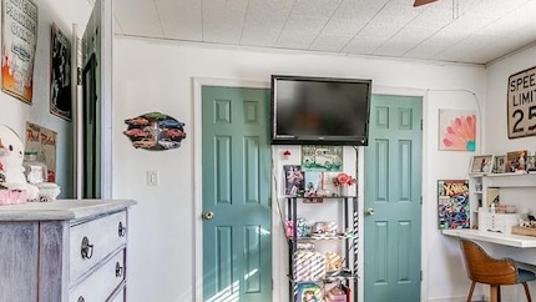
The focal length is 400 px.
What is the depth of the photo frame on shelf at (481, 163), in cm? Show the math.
Endpoints: (470, 164), (493, 164)
True size ≈ 22.8 cm
Size in the image = 493 - 470 = 23 px
Distance = focal length * true size / size in the image = 400 * 22.8 / 23 = 396.5 cm
